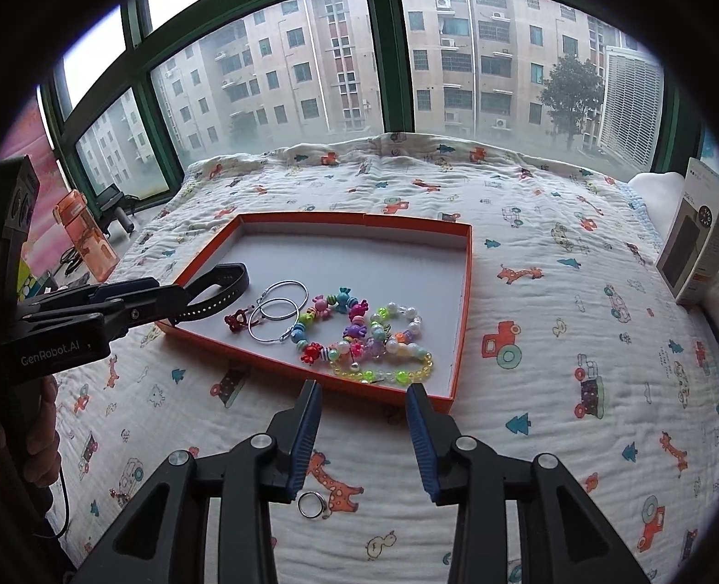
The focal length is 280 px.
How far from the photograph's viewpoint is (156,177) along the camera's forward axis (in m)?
0.66

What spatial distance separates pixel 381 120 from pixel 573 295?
1.482ft

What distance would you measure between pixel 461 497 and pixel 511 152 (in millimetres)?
552

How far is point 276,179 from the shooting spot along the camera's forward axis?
0.48 meters

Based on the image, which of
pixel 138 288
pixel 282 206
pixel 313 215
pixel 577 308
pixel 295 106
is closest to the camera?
pixel 138 288

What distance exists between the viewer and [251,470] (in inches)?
2.34

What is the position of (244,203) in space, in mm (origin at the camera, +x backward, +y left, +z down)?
(-442, 197, -155)

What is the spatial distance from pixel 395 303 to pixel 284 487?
0.20 meters

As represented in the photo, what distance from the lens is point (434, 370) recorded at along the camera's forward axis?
19.3cm

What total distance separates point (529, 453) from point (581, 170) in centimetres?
51.6

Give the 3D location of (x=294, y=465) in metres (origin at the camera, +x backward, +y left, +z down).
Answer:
(-0.067, 0.018, 0.048)

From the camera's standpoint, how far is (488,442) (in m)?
0.15

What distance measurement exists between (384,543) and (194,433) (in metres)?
0.16

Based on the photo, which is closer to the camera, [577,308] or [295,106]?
[577,308]

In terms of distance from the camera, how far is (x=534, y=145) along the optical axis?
41.9 centimetres

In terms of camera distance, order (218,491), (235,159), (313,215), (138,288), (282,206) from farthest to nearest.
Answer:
(235,159), (282,206), (313,215), (138,288), (218,491)

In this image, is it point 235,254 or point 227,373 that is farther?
point 235,254

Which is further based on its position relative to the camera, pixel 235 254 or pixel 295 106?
pixel 295 106

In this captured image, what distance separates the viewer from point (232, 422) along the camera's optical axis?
0.18 meters

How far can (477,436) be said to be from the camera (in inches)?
6.07

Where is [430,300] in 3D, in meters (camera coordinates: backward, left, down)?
(-0.241, -0.062, 0.007)

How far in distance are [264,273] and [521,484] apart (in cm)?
29.7

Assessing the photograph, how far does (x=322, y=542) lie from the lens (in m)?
0.12
